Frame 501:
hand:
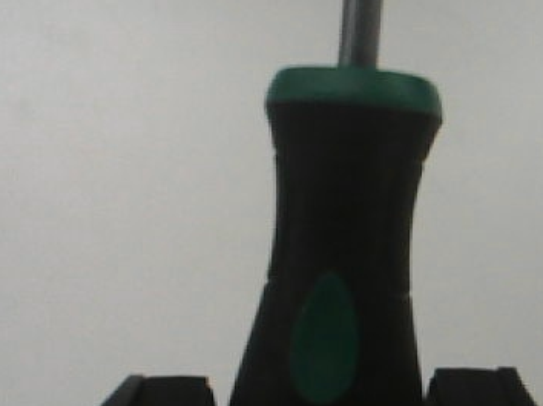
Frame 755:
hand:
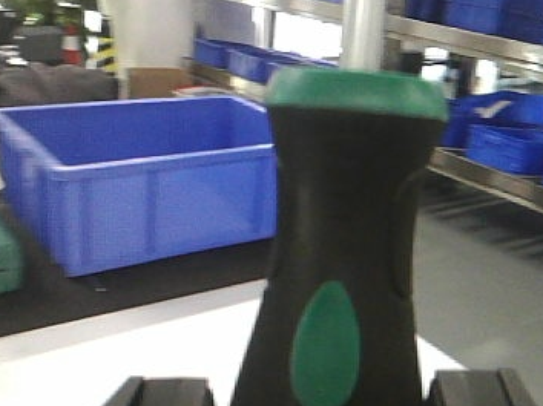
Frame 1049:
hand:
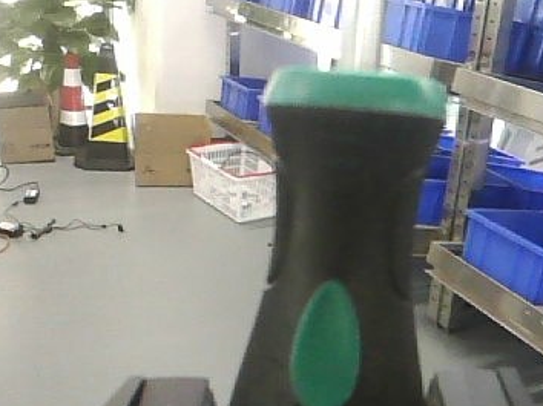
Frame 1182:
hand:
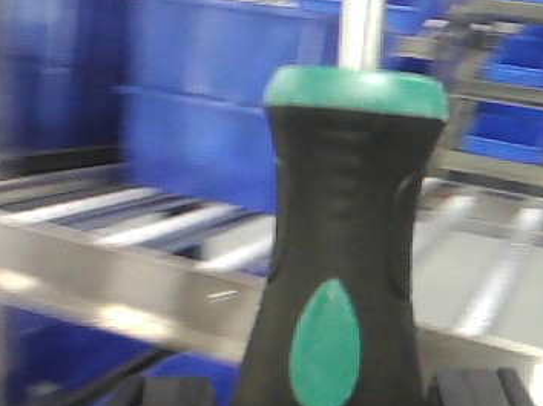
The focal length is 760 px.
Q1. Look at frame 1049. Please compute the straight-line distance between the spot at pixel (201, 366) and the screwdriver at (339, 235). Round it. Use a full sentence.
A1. The estimated distance from the screwdriver at (339, 235) to the spot at pixel (201, 366) is 216 cm.

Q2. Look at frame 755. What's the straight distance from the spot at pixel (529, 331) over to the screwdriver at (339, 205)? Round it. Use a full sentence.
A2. The segment joining the spot at pixel (529, 331) and the screwdriver at (339, 205) has a length of 263 cm.

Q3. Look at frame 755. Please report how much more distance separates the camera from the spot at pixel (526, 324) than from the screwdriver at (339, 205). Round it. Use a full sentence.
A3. The depth gap between the screwdriver at (339, 205) and the farther spot at pixel (526, 324) is 248 cm.

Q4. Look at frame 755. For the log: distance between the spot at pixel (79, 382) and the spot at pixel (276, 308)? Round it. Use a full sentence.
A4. In the real scene, the spot at pixel (79, 382) and the spot at pixel (276, 308) are separated by 89 cm, point to point.

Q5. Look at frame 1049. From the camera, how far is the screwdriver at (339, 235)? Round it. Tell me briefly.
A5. The depth of the screwdriver at (339, 235) is 10 cm.

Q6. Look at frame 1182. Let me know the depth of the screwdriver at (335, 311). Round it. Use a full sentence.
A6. The screwdriver at (335, 311) lies at roughly 10 cm from the camera.

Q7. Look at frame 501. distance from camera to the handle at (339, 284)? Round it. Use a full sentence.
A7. Along the camera's viewing axis, the handle at (339, 284) is 10 cm out.

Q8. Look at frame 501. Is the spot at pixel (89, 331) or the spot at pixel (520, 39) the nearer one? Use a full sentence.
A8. Of the spot at pixel (89, 331) and the spot at pixel (520, 39), the shallower in depth is the spot at pixel (89, 331).

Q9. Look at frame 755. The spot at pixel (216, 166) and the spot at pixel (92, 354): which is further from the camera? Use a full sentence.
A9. Of the spot at pixel (216, 166) and the spot at pixel (92, 354), the one with the larger depth is the spot at pixel (216, 166).

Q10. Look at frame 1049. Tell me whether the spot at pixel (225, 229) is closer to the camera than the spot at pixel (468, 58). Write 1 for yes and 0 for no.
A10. 0

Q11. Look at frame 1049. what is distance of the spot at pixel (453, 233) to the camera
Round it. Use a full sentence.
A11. Looking through the camera, the spot at pixel (453, 233) is about 235 cm away.

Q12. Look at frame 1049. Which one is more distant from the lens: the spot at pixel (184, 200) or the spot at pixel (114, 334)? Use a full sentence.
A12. As for the spot at pixel (184, 200) and the spot at pixel (114, 334), the farther away is the spot at pixel (184, 200).

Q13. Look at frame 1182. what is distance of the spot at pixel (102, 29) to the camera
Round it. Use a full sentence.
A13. The spot at pixel (102, 29) is at a depth of 143 cm.

